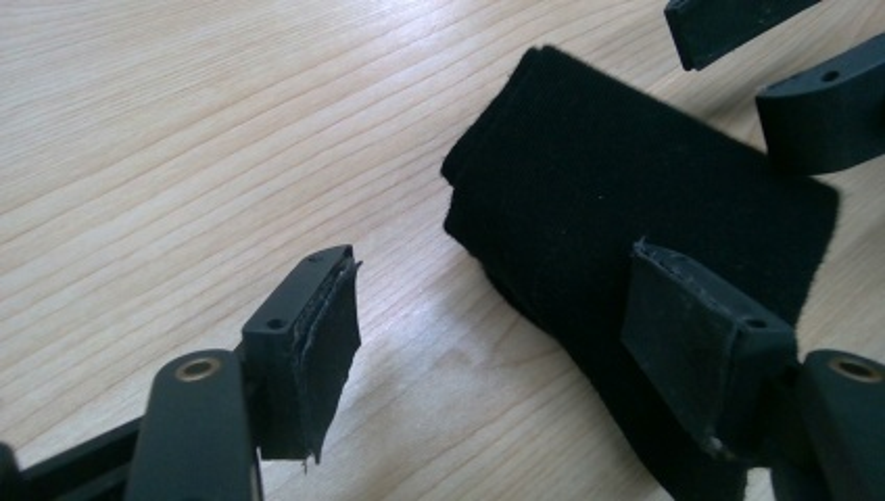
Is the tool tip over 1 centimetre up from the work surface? yes
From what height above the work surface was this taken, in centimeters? 13.1
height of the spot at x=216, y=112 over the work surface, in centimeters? 0.0
